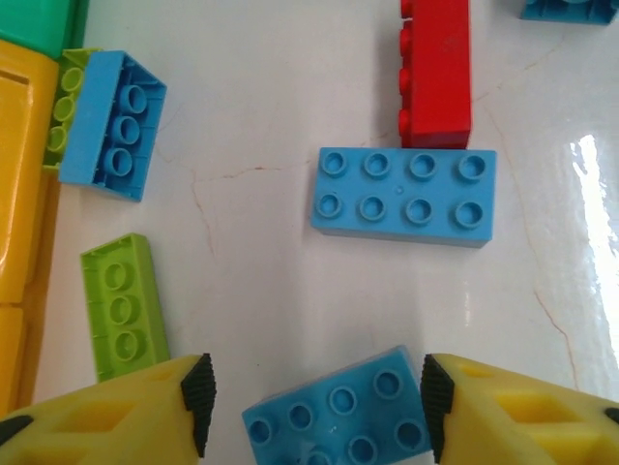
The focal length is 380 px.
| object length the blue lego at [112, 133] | 6.2 cm. |
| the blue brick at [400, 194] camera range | 13.5 cm. |
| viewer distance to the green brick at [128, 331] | 16.3 cm. |
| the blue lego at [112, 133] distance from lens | 17.2 cm. |
